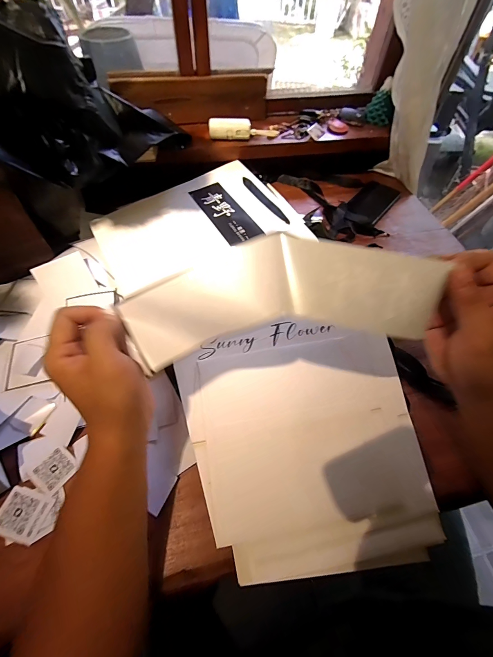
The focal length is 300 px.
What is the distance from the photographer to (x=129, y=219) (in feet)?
1.83

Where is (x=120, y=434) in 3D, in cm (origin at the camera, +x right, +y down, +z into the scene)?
(-11.0, 9.2, 26.2)

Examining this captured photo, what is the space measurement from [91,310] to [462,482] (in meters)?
0.47

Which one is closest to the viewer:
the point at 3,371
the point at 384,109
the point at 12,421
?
the point at 12,421

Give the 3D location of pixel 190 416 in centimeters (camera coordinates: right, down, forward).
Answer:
(-6.6, 10.5, 35.5)

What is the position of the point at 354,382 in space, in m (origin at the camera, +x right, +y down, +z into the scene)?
(0.135, 0.068, 0.377)

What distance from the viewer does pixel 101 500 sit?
26.4 centimetres

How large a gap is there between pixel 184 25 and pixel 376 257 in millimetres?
646

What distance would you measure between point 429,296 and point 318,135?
1.952 ft

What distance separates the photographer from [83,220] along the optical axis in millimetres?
599

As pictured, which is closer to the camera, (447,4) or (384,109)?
(447,4)

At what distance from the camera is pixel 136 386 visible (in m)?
0.27

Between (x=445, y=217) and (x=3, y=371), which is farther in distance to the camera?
(x=445, y=217)

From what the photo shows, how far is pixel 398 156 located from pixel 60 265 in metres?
0.74

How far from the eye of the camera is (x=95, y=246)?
0.53 meters

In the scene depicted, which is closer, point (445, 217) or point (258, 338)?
point (258, 338)

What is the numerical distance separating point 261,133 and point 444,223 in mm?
1785

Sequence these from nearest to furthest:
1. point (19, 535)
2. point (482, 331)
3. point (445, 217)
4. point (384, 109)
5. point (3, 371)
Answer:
point (482, 331) → point (19, 535) → point (3, 371) → point (384, 109) → point (445, 217)

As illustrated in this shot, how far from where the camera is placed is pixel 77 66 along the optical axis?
1.604 feet

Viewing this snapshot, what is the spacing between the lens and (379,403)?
14.66 inches

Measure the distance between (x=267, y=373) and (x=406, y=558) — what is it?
24.0 cm

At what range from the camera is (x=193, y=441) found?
34.1 cm

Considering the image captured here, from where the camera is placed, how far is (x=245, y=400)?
1.175 ft
